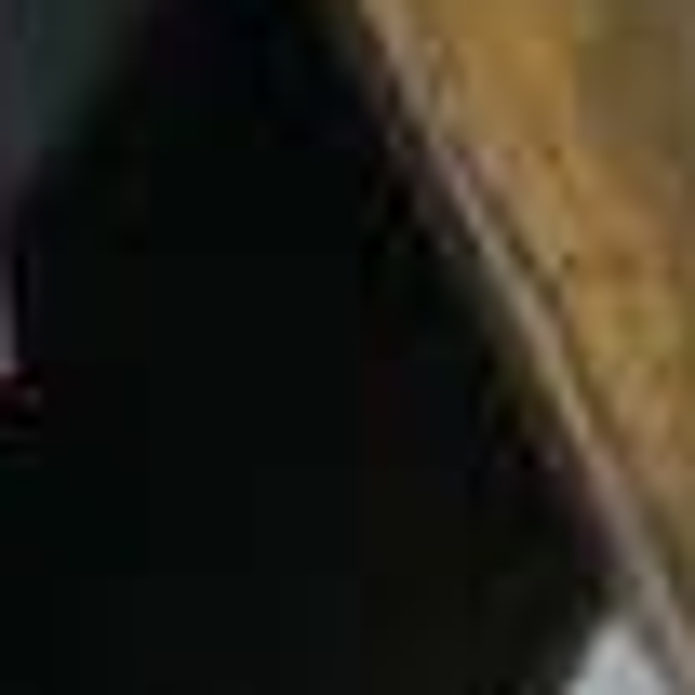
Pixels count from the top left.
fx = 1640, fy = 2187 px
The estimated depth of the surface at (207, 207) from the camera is 45.3 cm.
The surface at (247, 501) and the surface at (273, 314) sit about 4.2 cm from each other.
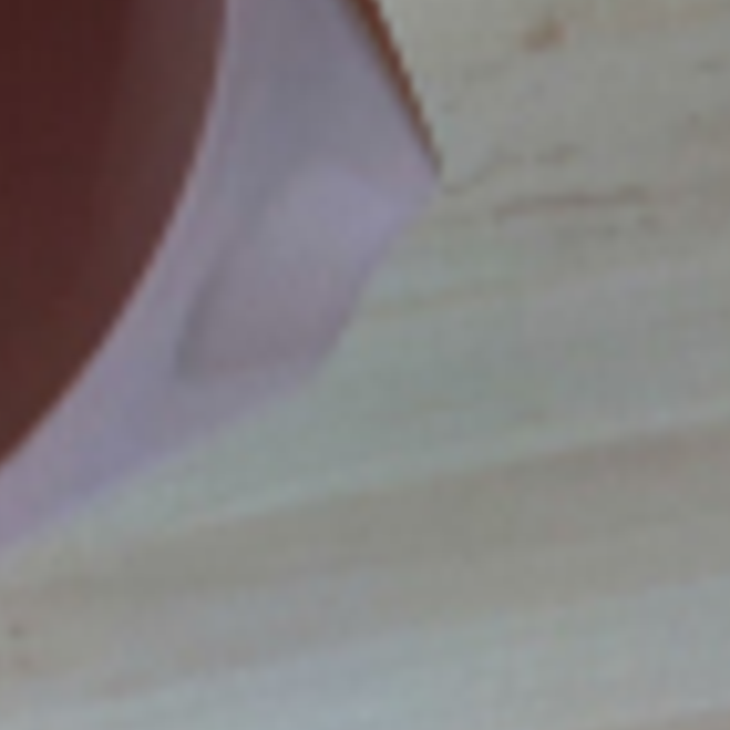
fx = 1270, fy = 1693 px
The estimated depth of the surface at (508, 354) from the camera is 25.5 cm.
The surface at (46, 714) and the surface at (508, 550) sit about 11.0 cm from each other.
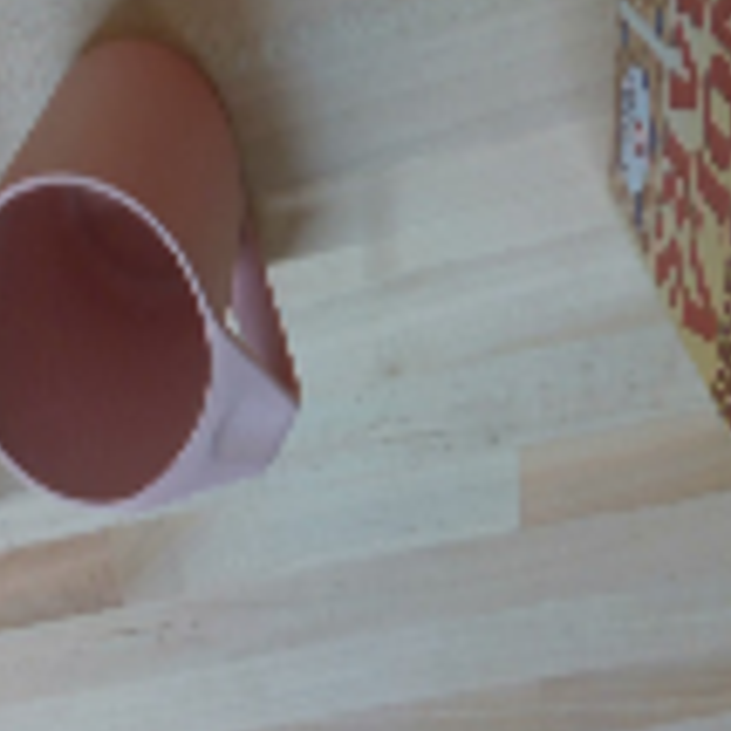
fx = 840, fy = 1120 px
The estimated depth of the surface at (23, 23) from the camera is 32.3 cm.
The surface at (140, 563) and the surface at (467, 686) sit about 17.6 cm from each other.
